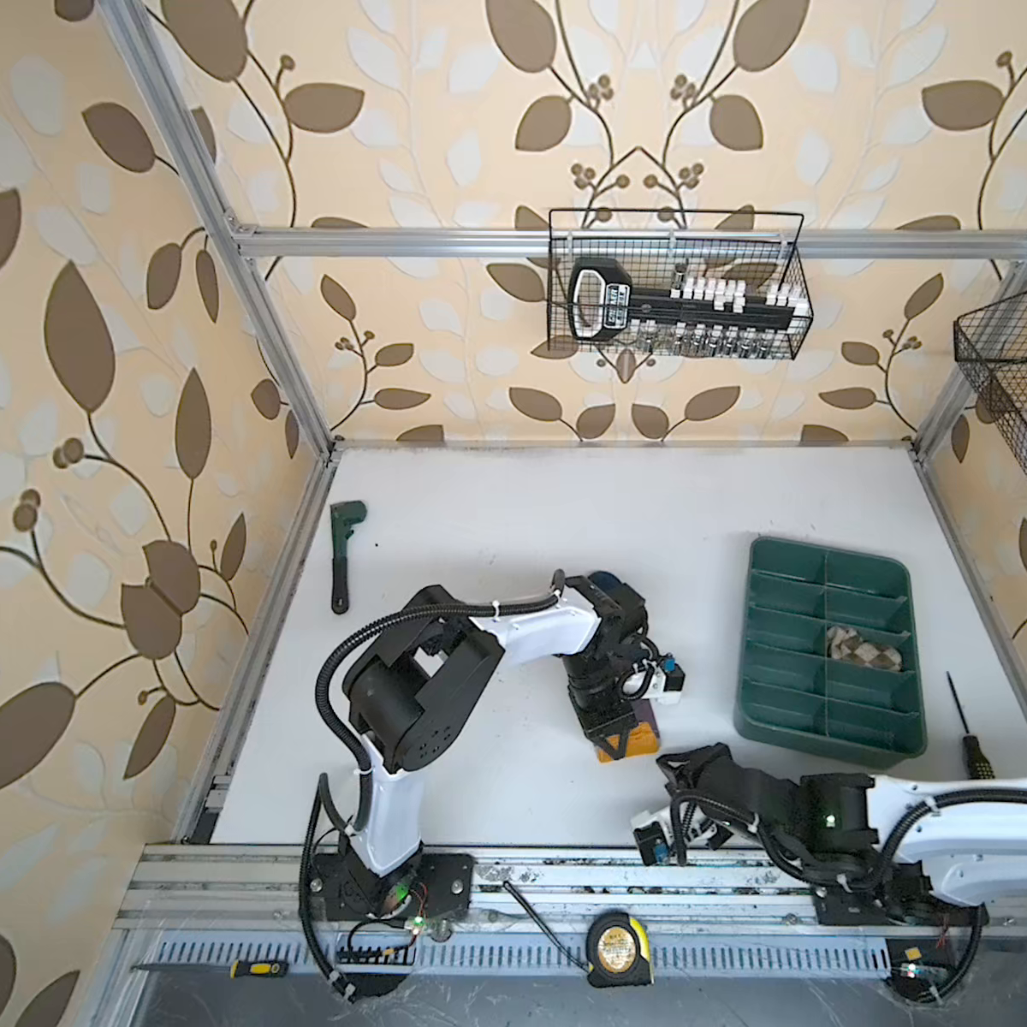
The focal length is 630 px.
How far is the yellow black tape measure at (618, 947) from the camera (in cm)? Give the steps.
Edges: (585, 947), (651, 947)
Actual size ≈ 7.2 cm
Apparent size = 651 - 585 = 66 px
Distance = focal length × actual size / apparent size = 630 × 7.2 / 66 = 68.7 cm
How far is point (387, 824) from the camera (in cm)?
59.0
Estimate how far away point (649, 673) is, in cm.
79.3
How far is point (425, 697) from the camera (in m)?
0.501
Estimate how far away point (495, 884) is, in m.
0.761
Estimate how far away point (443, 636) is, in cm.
55.2
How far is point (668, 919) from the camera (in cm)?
74.2
